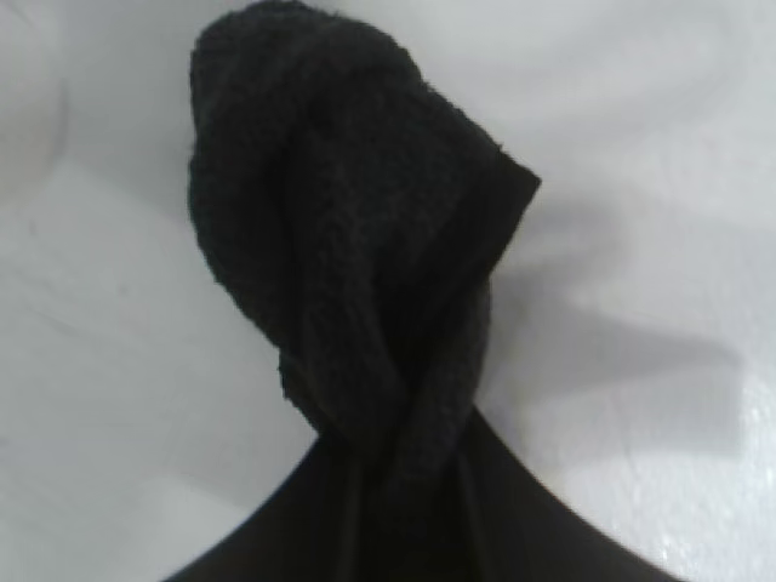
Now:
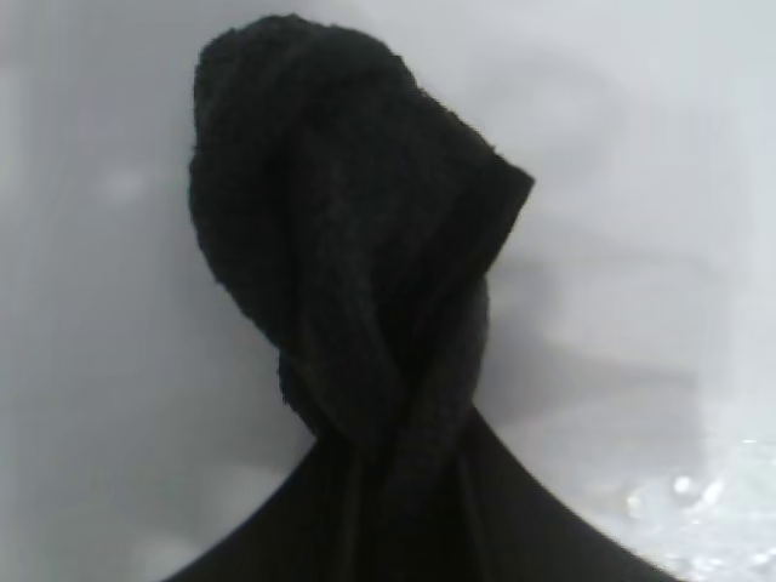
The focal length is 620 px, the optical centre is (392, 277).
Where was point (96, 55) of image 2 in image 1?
out of view
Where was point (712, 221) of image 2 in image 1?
out of view
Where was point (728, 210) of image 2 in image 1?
out of view
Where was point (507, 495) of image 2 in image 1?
on the gripper
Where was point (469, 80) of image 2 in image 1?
out of view
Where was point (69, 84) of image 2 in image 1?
out of view
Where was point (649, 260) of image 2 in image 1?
out of view
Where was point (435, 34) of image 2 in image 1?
out of view
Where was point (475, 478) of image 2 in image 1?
on the gripper
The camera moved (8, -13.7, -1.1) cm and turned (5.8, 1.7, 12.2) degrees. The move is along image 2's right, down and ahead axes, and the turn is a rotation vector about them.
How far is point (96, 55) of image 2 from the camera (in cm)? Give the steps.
Same point in image 1: out of view, so can't triangulate
Estimated depth ≈ 13.0 cm
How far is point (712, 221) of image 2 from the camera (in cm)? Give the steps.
Same point in image 1: out of view, so can't triangulate
Estimated depth ≈ 12.9 cm
